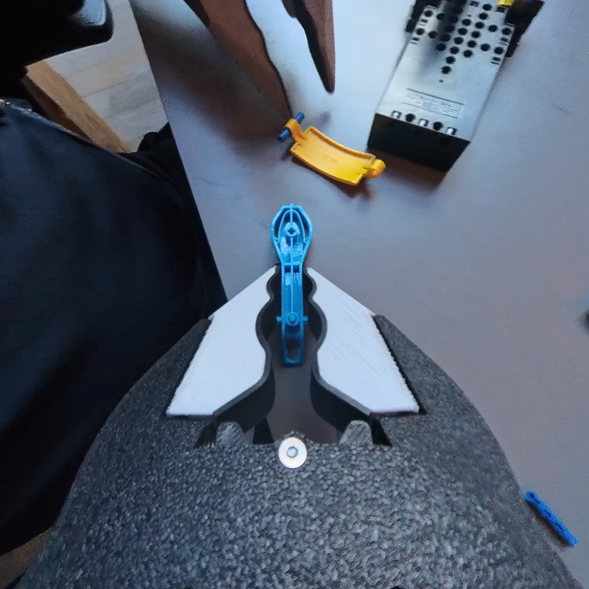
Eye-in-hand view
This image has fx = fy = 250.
### How far away does the small blue strip @ (551, 522) sit from the point where this was shot (centimeters)? Number only.
11.6

### How far from the camera would you say the yellow panel @ (334, 159) is (centimeters)? Number only.
16.6

### distance pixel (478, 182) and pixel (184, 250)
Answer in centimeters. Number only.
21.9

